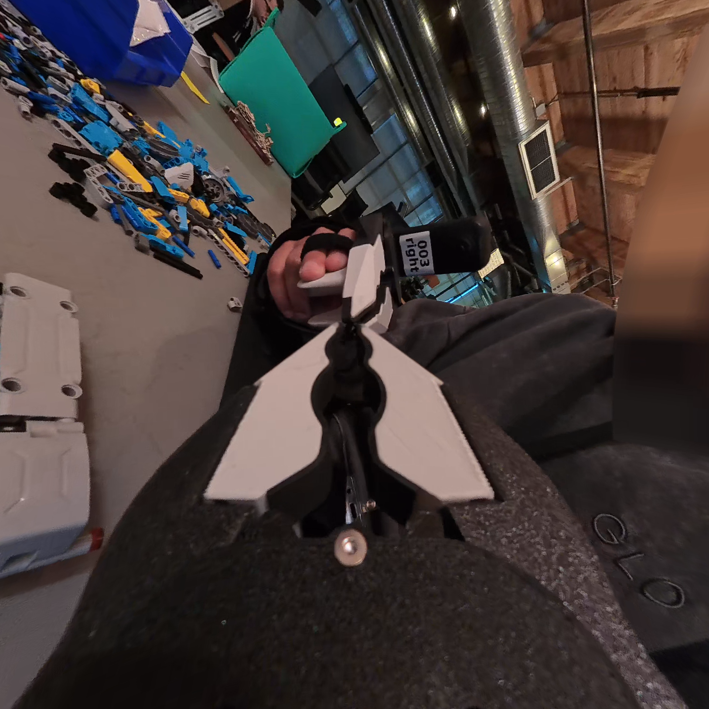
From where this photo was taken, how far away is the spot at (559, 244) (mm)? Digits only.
4172
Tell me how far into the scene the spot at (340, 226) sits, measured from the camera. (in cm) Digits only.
27.3
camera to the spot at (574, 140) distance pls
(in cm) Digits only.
366.2
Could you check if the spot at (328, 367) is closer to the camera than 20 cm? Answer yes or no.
Yes.
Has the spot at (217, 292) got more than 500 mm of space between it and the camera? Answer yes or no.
No.
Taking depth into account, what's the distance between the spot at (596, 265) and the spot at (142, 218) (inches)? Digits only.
217.3
